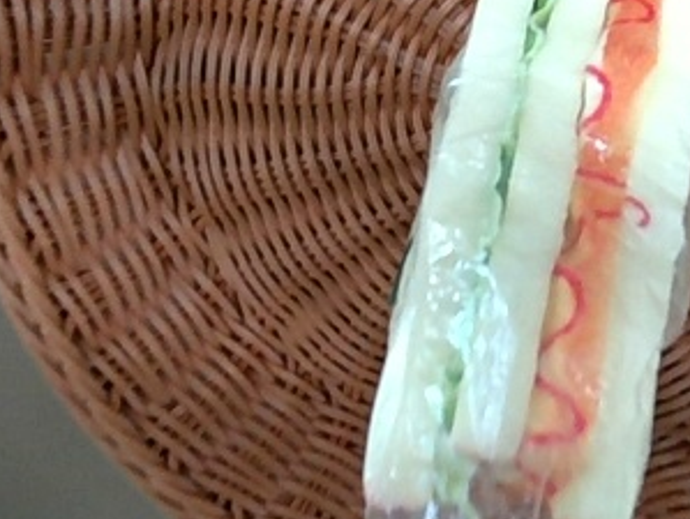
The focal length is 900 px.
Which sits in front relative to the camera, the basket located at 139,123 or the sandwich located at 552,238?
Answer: That's the sandwich.
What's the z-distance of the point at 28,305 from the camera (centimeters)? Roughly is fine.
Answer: Estimated at 26 centimeters.
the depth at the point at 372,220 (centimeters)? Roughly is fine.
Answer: It's about 26 centimeters away.
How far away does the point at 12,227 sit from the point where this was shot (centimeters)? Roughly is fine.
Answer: Approximately 25 centimeters.
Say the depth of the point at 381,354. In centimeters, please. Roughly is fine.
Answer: 27 centimeters, roughly.
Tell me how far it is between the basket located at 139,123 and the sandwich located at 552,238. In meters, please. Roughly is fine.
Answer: Best guess: 0.15 meters.
